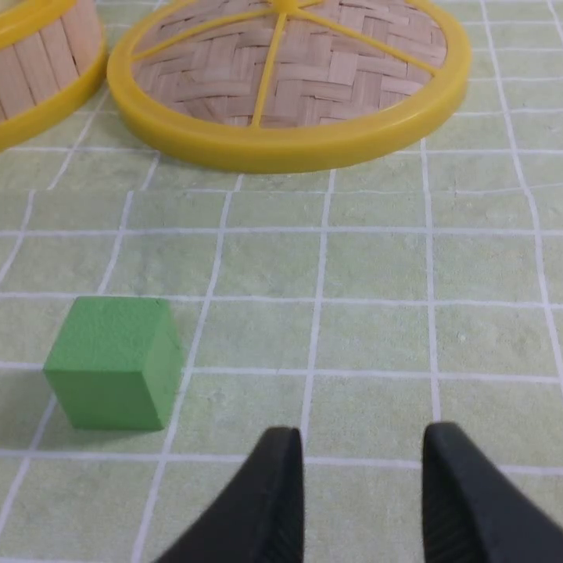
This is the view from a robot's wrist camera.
**Please check if the green cube near (116, 359)'s width goes beyond 90 mm. (yes/no)**
no

**Which lies at a shorter distance from the camera: the lid near (286, 86) or the green cube near (116, 359)?**
the green cube

